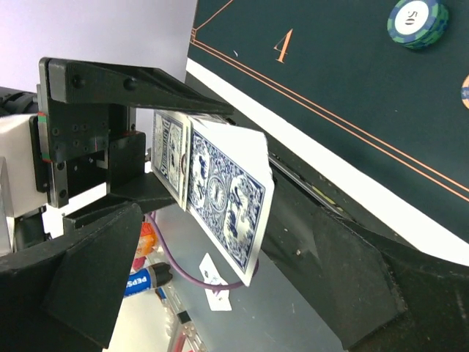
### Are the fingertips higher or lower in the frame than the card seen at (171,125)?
Lower

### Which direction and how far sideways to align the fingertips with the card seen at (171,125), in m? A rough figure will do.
Left: 0.04 metres

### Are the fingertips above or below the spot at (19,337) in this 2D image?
Above

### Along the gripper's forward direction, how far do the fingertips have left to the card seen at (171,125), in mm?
Approx. 82 millimetres

